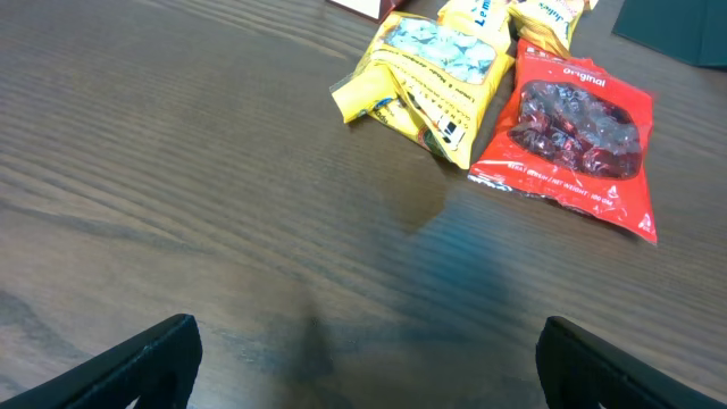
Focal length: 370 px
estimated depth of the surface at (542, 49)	29.3 centimeters
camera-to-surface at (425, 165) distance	24.4 centimeters
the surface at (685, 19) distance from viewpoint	38.0 centimeters
